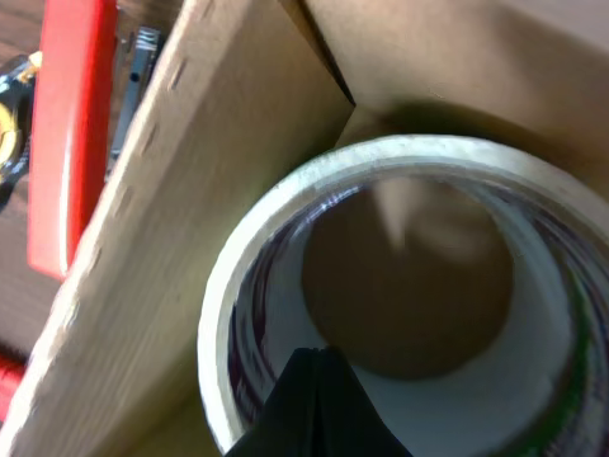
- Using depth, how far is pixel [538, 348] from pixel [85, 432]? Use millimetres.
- 123 millimetres.
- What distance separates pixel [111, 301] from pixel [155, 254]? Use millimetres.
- 11 millimetres.
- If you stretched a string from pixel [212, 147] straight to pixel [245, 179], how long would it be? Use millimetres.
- 19 millimetres.
